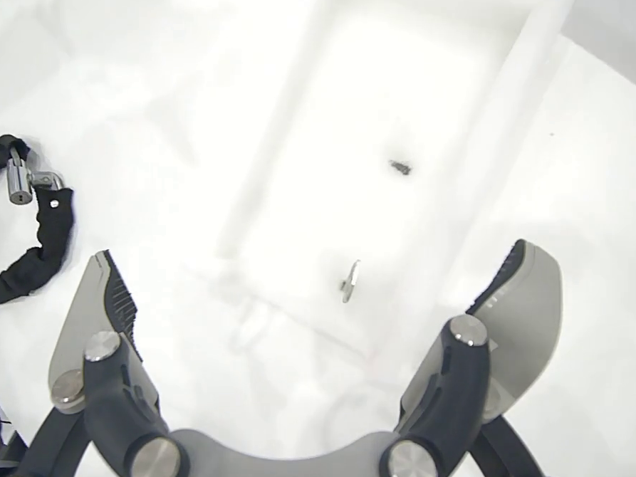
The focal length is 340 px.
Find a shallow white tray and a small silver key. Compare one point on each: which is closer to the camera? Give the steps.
Shallow white tray: at (538, 21), depth ~ 18.3 cm
Small silver key: at (352, 280), depth ~ 24.0 cm
Depths: 18.3 < 24.0
Closer to the camera: shallow white tray
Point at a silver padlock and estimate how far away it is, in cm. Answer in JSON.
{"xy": [20, 184], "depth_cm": 30.5}
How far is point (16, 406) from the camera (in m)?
0.357
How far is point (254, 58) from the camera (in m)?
0.278
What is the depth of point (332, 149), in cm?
24.9
